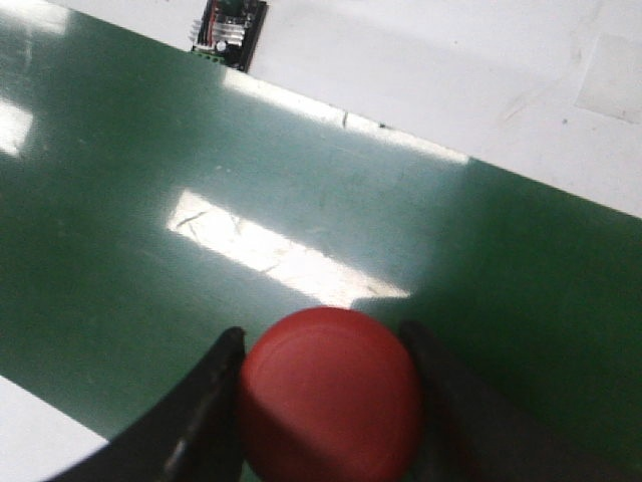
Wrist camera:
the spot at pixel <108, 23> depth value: 215 mm
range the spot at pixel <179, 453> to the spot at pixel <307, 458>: 26 mm
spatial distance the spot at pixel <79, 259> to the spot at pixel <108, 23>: 102 mm
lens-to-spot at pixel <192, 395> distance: 84 mm
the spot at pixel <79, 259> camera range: 199 mm
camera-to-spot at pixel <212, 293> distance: 187 mm
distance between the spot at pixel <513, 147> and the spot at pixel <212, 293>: 163 mm
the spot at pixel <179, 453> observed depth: 68 mm
